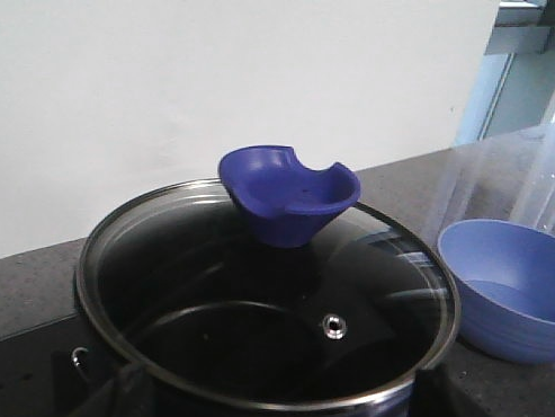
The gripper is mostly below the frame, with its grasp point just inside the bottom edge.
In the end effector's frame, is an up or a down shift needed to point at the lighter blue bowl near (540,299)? down
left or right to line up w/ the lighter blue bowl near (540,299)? right
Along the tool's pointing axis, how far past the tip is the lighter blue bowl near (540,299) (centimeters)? 35.1 cm
